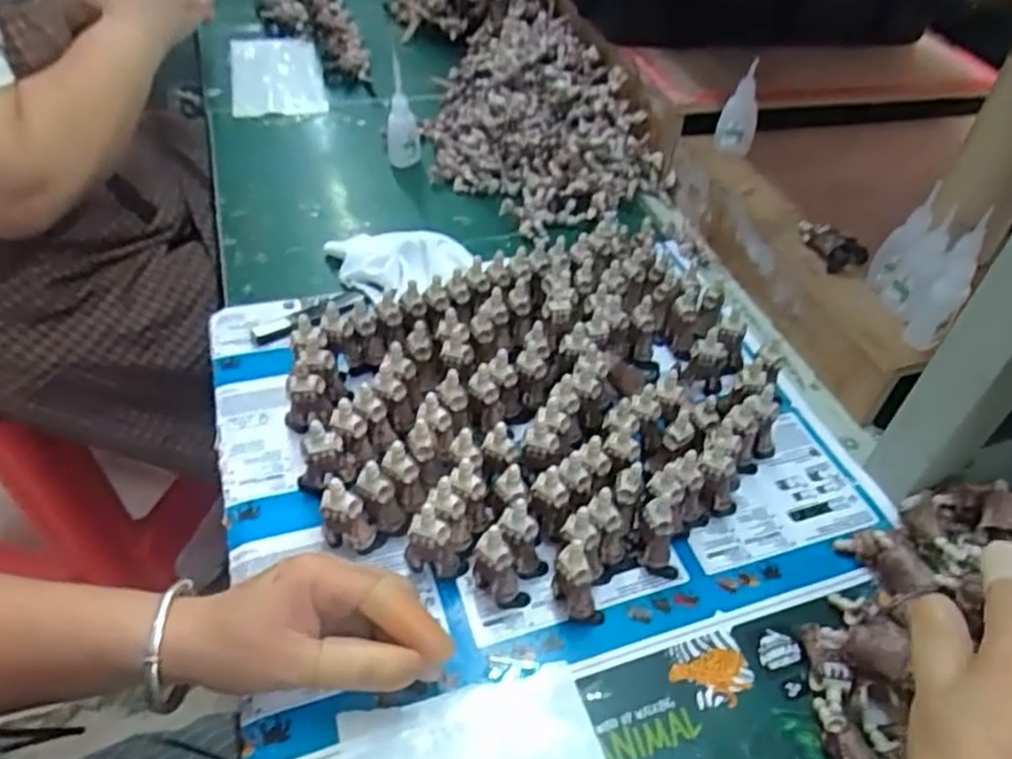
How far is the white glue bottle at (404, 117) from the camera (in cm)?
71.4
